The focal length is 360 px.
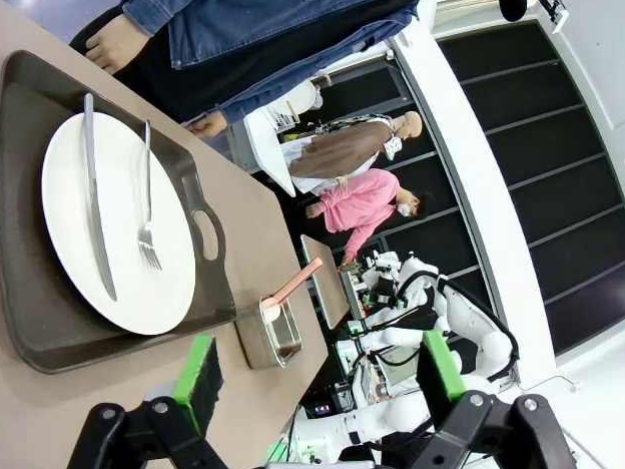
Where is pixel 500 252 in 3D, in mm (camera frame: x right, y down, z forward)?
(2415, 219, 4263)

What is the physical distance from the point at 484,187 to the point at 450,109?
3.877 feet

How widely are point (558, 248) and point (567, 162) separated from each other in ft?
4.04

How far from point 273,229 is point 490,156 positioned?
4.29m

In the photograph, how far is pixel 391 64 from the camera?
16.586 feet

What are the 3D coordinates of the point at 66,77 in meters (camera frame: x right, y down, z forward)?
(-0.255, -0.163, 0.292)

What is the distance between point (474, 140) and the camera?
4.48 m

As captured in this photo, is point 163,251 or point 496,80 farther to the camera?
point 496,80

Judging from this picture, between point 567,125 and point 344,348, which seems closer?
point 344,348

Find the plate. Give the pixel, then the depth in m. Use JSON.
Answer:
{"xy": [120, 229], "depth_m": 0.359}

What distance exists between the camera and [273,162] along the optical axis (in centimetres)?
157.2

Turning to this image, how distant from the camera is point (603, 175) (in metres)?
4.03

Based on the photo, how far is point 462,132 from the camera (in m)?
4.53

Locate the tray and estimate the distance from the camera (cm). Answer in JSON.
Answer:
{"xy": [35, 336], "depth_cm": 21.6}

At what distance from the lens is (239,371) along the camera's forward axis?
1.761 feet

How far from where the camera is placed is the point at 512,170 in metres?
4.34

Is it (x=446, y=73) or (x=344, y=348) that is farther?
(x=446, y=73)

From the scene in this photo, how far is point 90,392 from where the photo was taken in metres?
0.25

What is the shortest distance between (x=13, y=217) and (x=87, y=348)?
12.8 cm
